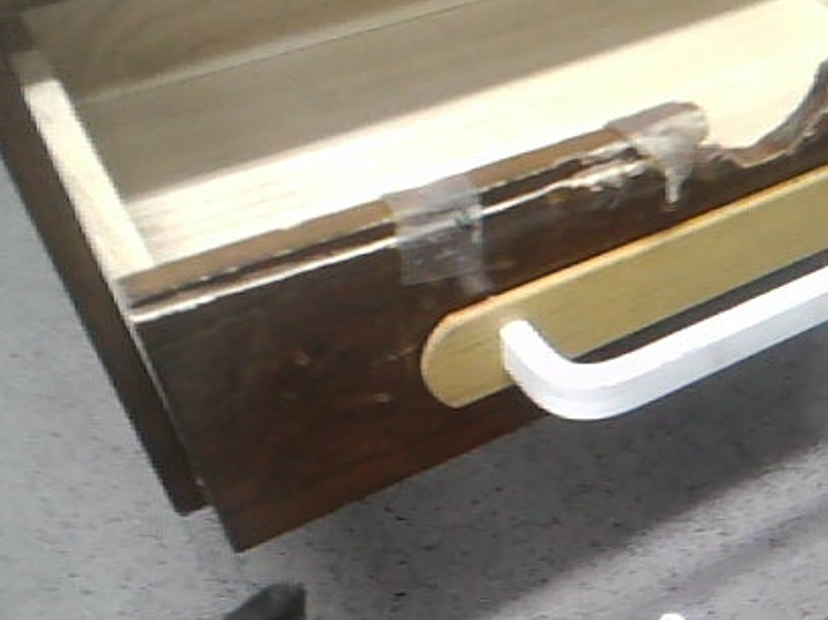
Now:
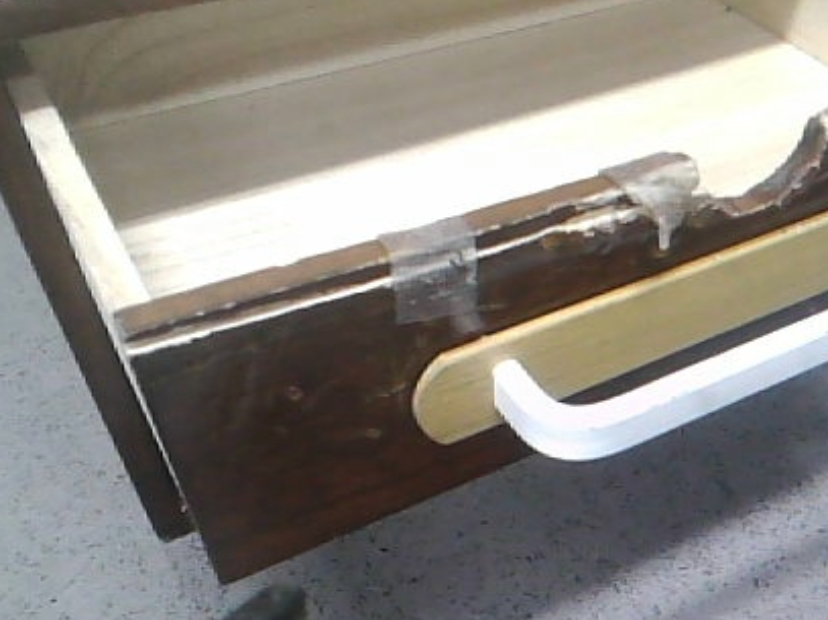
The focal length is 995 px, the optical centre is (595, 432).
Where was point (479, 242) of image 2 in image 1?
[484, 200]
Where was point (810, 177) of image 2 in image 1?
[822, 125]
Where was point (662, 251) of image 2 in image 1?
[671, 204]
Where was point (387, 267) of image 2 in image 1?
[391, 227]
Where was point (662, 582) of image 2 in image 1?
[678, 544]
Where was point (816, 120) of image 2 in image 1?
[827, 65]
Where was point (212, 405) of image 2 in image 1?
[218, 371]
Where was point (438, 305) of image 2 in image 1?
[444, 265]
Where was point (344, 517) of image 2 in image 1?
[356, 483]
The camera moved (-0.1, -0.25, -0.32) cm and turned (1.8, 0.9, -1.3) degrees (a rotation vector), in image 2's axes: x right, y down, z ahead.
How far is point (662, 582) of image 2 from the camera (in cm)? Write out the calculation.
In image 1: (678, 544)
Lens distortion: small
Corrected for the turn = (678, 544) rotated by (-1.8, -0.9, 1.3) degrees = (660, 577)
Parallax in y = 577 − 582 = -5 px, too small to triangulate
Depth ≈ 38.9 cm
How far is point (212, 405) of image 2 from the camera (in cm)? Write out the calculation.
In image 1: (218, 371)
Lens distortion: small
Corrected for the turn = (218, 371) rotated by (-1.8, -0.9, 1.3) degrees = (202, 393)
Parallax in y = 393 − 405 = -12 px
Pixels from centre = 393 − 432 = -39 px
Depth = (focal length × move down − pixels from centre × move ahead) ÷ parallax = (995 × (-0.25) − (-39) × (-0.32)) ÷ (-12) = (-248.75 − 12.48) ÷ (-12) = -261.23 ÷ (-12) = 21.8 cm
